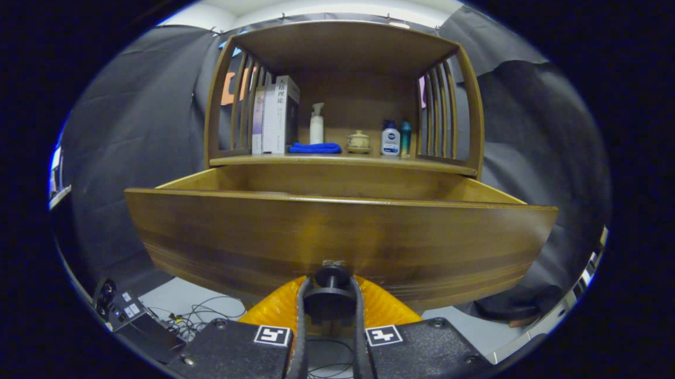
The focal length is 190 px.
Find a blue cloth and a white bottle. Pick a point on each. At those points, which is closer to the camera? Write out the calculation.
Blue cloth: at (321, 148), depth ≈ 49.6 cm
White bottle: at (316, 121), depth ≈ 56.3 cm
Depths: 49.6 < 56.3
Answer: blue cloth
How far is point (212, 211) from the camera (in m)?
0.13
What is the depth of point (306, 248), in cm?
13.5
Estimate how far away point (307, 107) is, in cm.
58.8
